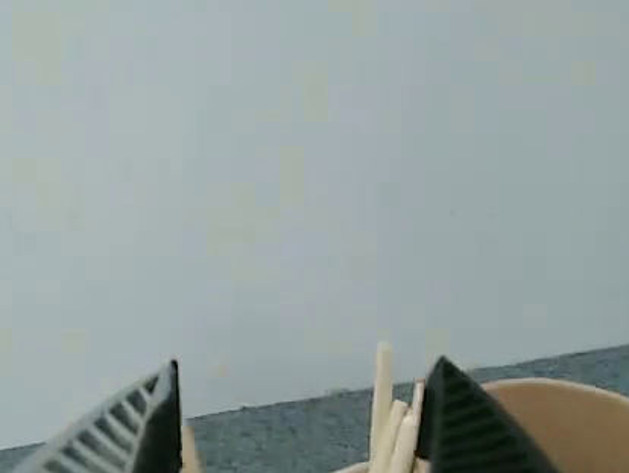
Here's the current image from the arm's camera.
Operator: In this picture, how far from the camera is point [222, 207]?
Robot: Maybe 16.9 inches.
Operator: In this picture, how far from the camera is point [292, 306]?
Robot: Maybe 18.7 inches.
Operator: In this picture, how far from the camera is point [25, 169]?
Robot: Maybe 14.9 inches.
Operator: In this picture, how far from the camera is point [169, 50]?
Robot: Maybe 15.1 inches.
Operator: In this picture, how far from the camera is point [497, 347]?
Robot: Maybe 21.6 inches.
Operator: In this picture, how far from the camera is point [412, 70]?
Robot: Maybe 17.3 inches.
